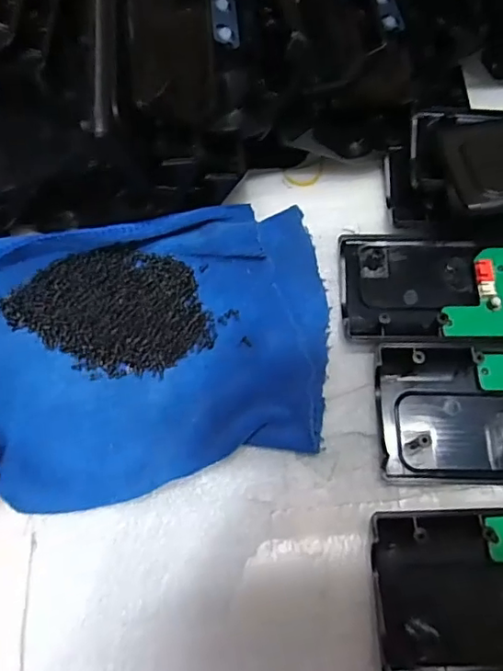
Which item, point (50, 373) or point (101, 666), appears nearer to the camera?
point (101, 666)

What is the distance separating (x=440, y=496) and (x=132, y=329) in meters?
0.181

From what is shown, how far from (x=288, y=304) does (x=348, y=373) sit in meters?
0.050

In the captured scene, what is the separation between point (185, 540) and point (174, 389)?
7.4cm

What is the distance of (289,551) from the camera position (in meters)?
0.278

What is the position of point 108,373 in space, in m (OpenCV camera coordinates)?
(-0.078, 0.019, 0.308)

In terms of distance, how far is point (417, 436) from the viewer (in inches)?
11.44

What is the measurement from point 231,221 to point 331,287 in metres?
0.070

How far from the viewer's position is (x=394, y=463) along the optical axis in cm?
28.6

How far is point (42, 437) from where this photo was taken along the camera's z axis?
295 millimetres

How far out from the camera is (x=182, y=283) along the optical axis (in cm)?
31.7

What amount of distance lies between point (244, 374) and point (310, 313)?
0.051 metres

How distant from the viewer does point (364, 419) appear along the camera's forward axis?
29.9cm

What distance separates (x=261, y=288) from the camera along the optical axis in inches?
12.35

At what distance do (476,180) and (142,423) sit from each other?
0.214 m

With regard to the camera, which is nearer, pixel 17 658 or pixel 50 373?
pixel 17 658

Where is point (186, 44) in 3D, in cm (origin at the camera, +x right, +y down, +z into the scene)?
(-3.6, -15.9, 28.3)

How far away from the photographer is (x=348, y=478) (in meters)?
0.288

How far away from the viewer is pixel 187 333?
0.309 m

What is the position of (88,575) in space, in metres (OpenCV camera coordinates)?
(-0.078, 0.113, 0.283)
